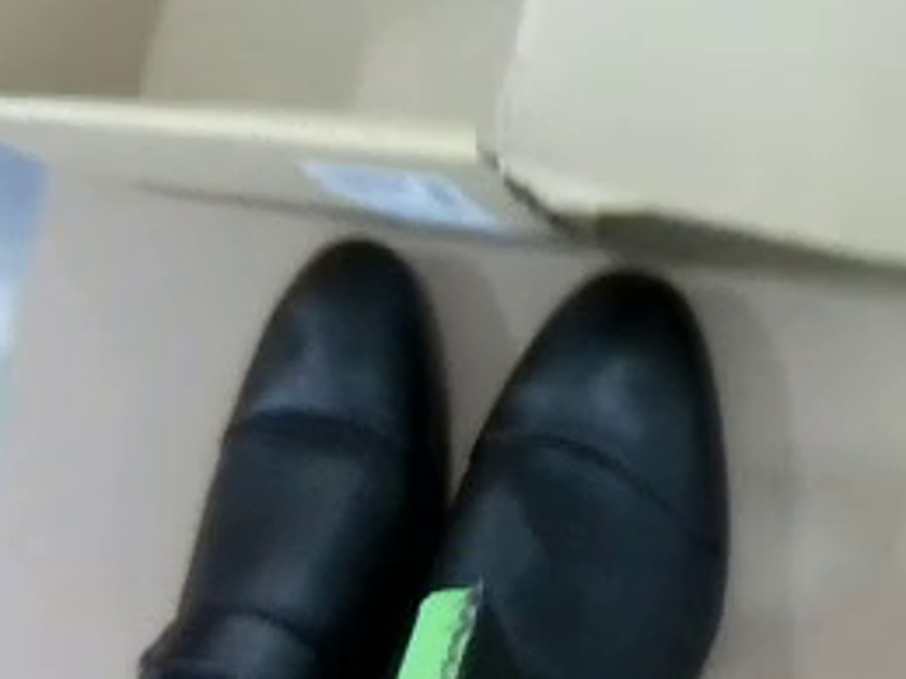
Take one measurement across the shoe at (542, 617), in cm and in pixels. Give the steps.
Actual size: about 8.9 cm
Edges: (436, 582), (701, 670)
Size in pixels = sqrt((701 - 436)^2 + (670 - 582)^2) = 279 px
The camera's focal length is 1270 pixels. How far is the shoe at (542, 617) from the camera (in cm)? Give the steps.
Depth = focal length * actual size / size in pixels = 1270 * 8.9 / 279 = 40.5 cm
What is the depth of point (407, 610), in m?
0.40
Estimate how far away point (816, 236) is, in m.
0.35
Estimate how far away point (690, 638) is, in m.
0.39
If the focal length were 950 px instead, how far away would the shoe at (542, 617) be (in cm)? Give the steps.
Depth = focal length * actual size / size in pixels = 950 * 8.9 / 279 = 30.3 cm
